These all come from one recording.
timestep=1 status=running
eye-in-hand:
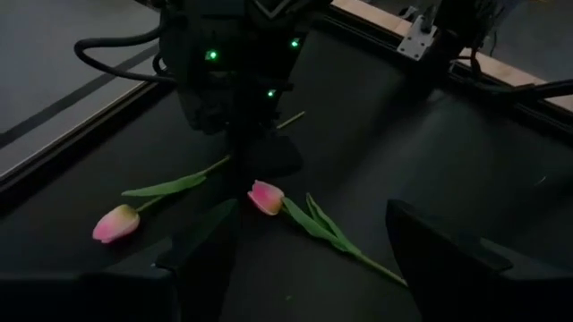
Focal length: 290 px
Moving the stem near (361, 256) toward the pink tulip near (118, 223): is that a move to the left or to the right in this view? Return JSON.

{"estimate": "left"}

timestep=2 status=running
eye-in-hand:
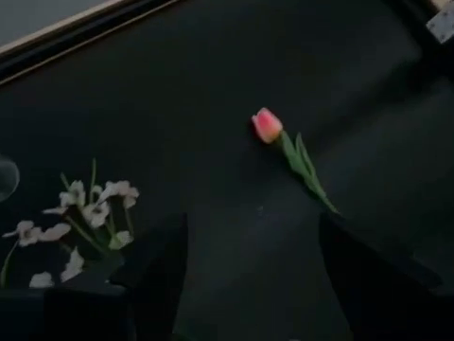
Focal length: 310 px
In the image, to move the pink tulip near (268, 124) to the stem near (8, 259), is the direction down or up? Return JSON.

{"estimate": "down"}

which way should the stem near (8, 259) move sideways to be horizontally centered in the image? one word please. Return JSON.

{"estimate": "right"}

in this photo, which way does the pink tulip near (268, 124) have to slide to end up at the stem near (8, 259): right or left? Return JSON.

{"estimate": "left"}

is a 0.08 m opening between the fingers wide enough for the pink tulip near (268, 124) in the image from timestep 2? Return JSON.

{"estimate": true}

